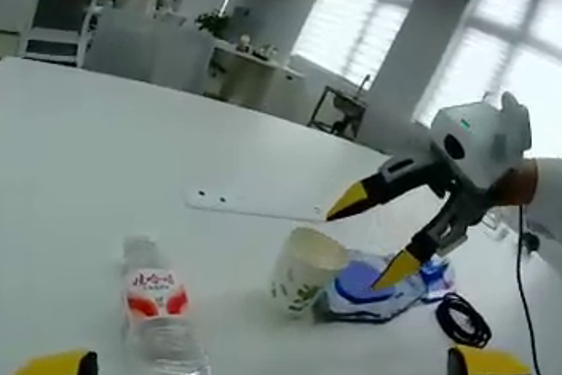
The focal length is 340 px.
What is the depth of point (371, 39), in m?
3.347
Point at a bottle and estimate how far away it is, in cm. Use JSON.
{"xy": [170, 366], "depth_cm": 19.8}
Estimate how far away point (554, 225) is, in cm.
26.1
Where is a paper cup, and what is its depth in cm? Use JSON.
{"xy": [312, 259], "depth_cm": 32.0}
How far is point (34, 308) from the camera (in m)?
0.219
